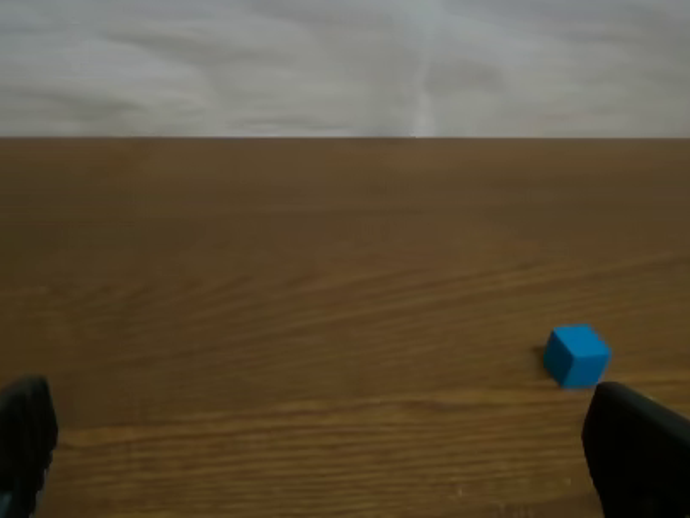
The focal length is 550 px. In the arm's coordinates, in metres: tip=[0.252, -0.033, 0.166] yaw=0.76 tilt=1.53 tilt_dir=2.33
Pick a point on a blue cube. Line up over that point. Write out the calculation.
Blue cube: at (576, 355)
Where the gripper would land: below the image
Gap right in the image ≈ 0.158 m
Gap up in the image ≈ 0.193 m
Image right, in the arm's axes = (cos(yaw), sin(yaw)) = (cos(0.76), sin(0.76)) = (0.725, 0.689)
Image up, in the arm's axes = (-sin(yaw), cos(yaw)) = (-0.689, 0.725)
Move = gap right · image right + gap up · image up = 0.158 · (0.725, 0.689) + 0.193 · (-0.689, 0.725) = (-0.018, 0.249) m
New position = tip + move = (0.252, -0.033) + (-0.018, 0.249) = (0.234, 0.216) m
Distance to move = √((-0.018)² + 0.249²) = 0.250 m
Lined up before moving (within 0.02 m)? 0.250 ≥ 0.02, so no
